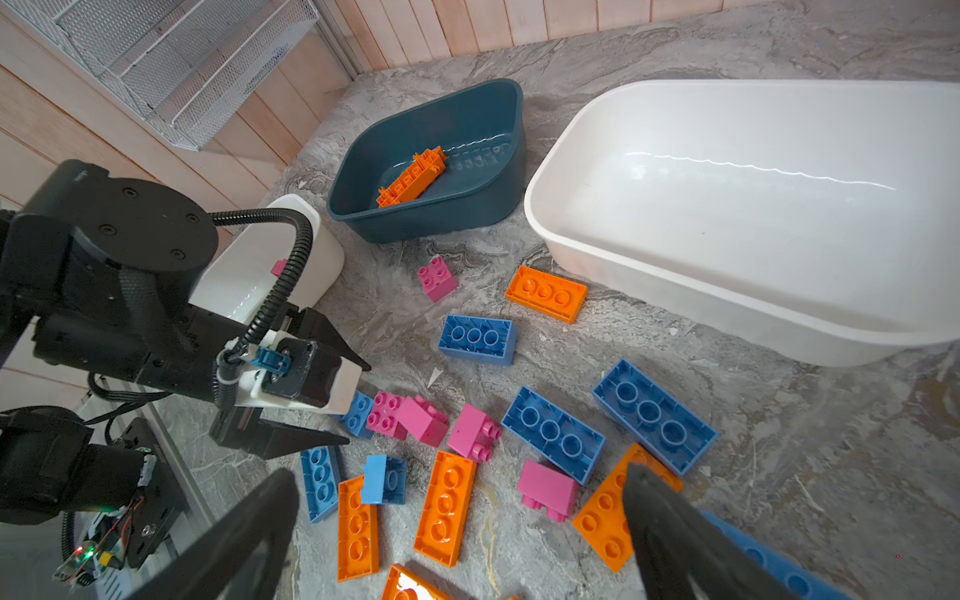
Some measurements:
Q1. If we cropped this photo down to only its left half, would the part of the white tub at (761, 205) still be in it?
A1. No.

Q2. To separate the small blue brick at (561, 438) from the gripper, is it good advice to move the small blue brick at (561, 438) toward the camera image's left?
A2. No.

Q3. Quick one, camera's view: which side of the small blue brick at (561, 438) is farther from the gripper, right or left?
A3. Right.

